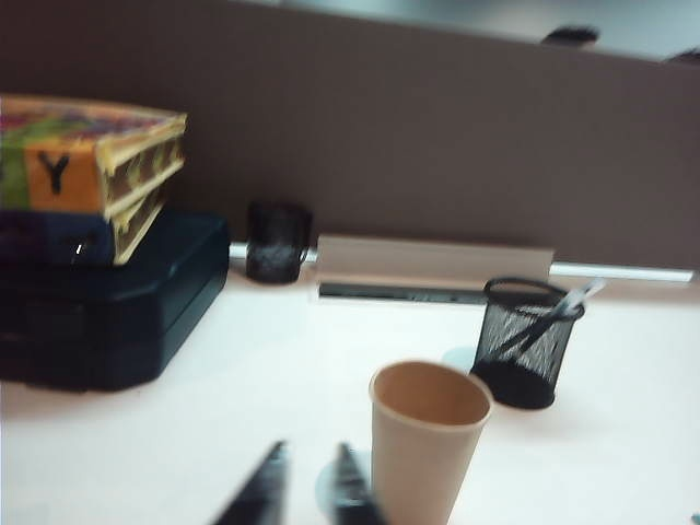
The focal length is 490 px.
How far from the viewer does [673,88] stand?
0.738m

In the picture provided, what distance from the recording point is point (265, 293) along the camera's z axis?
64.4cm

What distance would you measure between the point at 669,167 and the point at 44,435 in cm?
87.9

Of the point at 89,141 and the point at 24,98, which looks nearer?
the point at 89,141

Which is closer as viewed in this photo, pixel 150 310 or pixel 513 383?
pixel 150 310

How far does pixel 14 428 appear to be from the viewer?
371 millimetres

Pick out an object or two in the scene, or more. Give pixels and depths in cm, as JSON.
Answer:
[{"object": "paper cup", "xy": [428, 436], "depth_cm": 27.8}]

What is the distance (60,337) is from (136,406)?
8.1 centimetres

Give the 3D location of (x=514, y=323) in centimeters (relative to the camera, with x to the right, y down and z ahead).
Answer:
(13.8, 5.3, 44.4)

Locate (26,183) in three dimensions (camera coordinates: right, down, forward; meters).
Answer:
(-0.258, -0.063, 0.387)

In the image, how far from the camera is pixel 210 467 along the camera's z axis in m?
0.358

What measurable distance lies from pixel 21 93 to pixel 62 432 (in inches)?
18.54

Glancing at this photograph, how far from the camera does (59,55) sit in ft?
2.023

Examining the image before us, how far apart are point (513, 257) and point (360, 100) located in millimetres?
331

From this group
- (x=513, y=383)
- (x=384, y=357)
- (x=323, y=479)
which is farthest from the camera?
(x=384, y=357)

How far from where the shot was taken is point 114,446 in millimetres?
366

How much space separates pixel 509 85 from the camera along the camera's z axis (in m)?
0.704

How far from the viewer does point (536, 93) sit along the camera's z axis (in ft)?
2.341
